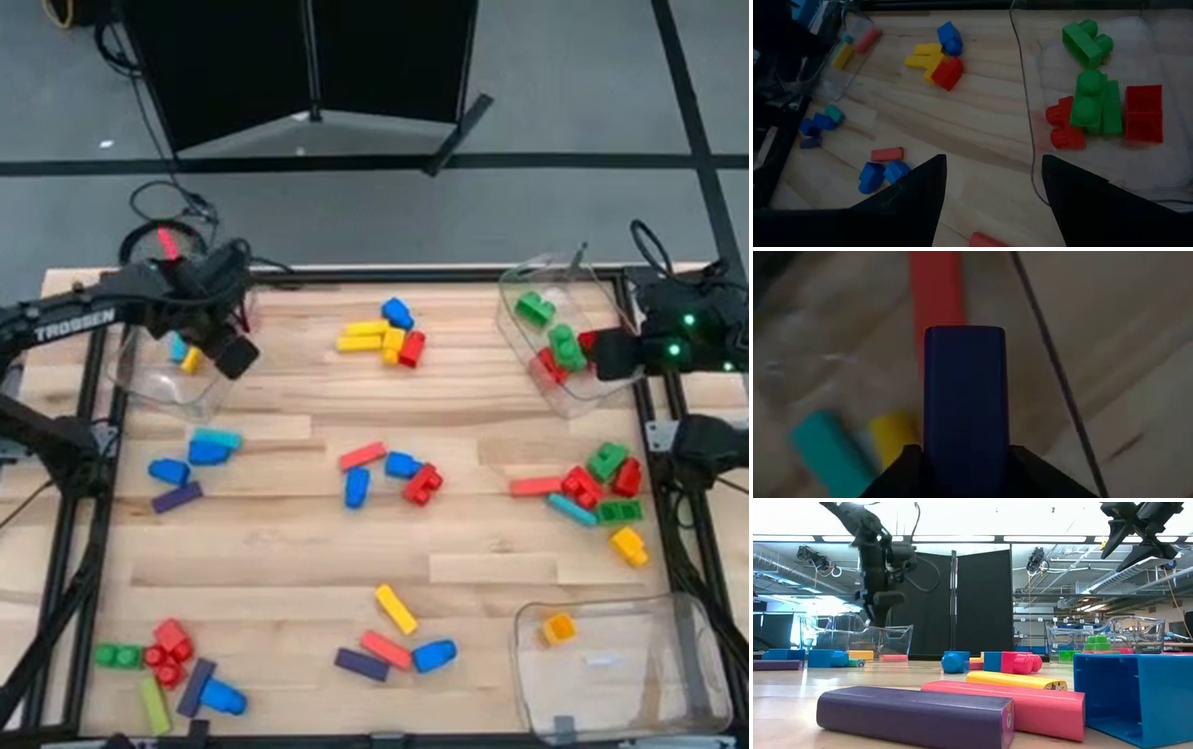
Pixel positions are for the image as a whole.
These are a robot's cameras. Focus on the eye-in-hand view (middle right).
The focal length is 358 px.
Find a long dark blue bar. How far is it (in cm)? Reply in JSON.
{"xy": [962, 423], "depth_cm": 9.6}
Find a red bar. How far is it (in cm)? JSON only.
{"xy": [938, 279], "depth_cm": 17.7}
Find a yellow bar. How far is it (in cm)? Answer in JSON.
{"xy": [894, 437], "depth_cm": 18.3}
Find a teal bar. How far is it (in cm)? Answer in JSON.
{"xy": [828, 457], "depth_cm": 19.9}
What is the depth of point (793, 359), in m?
0.218
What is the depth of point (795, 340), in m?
0.217
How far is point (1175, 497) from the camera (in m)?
0.178
